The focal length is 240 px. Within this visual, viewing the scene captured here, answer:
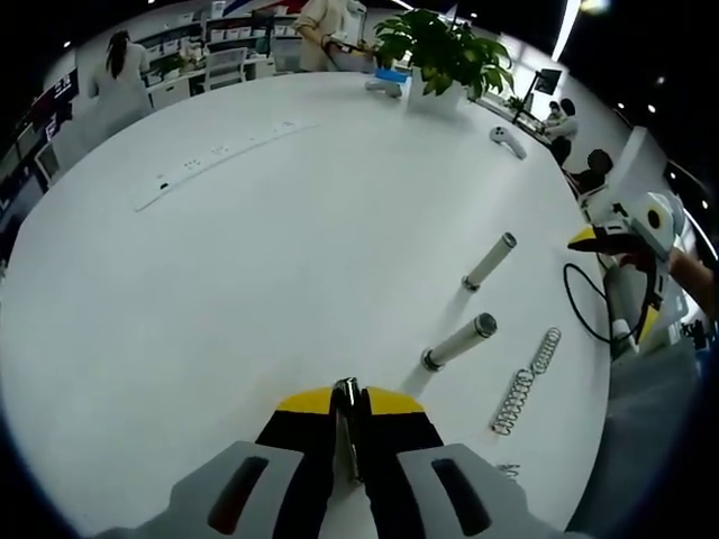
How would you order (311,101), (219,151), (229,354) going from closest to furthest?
1. (229,354)
2. (219,151)
3. (311,101)

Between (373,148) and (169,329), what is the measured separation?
0.315m

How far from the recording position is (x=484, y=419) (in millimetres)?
119

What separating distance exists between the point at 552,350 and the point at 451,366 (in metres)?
0.109

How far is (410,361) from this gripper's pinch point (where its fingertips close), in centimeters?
4.0

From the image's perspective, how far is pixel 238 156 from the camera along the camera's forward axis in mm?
242

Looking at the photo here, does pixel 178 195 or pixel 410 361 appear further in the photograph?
pixel 178 195

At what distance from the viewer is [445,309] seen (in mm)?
164

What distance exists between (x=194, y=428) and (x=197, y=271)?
11.0 cm

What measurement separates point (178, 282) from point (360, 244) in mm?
145

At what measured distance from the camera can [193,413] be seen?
0.097 meters

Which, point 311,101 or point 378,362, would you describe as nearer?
point 378,362

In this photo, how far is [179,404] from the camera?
9.7 centimetres

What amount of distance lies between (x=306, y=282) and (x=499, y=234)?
0.723 ft

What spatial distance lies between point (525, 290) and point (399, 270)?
0.138 meters

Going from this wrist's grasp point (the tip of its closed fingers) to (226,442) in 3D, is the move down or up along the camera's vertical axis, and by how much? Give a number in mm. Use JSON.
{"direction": "down", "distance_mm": 31}

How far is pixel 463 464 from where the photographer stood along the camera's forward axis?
1.88 inches

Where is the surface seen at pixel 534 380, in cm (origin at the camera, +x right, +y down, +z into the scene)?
(14.7, 8.2, 13.8)

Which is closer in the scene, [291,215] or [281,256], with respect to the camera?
[281,256]

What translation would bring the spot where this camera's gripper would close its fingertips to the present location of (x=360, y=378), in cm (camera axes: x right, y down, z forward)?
(0.0, -0.1, 1.2)

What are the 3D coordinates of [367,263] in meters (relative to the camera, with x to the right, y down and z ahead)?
(0.011, -0.012, 0.176)

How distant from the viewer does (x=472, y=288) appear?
0.579ft

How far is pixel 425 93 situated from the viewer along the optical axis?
1.444 feet

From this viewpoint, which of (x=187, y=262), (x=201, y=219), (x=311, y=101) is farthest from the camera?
(x=311, y=101)

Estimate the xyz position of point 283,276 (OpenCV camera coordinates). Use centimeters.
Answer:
(-4.8, -0.2, 15.8)

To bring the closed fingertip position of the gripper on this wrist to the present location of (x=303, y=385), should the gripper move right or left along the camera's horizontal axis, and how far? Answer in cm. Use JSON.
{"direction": "left", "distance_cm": 3.1}

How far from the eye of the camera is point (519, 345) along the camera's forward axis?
155 millimetres
